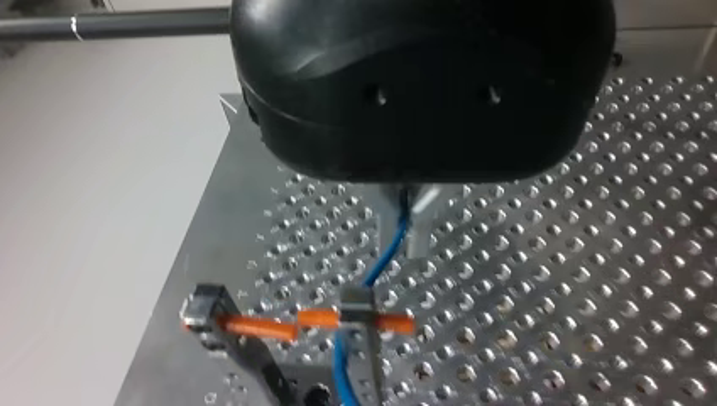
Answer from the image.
Q: Depth of point 230,274 from the viewer? Answer in a sentence.
A: Relative to the camera, point 230,274 sits at a depth of 30.1cm.
Q: Checking: how far is point 19,329 from point 54,239? Answer in a sentence.
A: Between point 19,329 and point 54,239, the distance is 25.5cm.
Q: Let me check the distance from point 619,362 to point 547,185. Answer in a sentence.
A: The distance from point 619,362 to point 547,185 is 11.5cm.
Q: 80cm: is point 660,100 farther than that from the camera? Reply YES or NO.
A: NO.
Q: Between point 547,185 and point 54,239, which is at greater depth? Answer in a sentence.
A: For point 547,185 versus point 54,239, the deeper object is point 54,239.
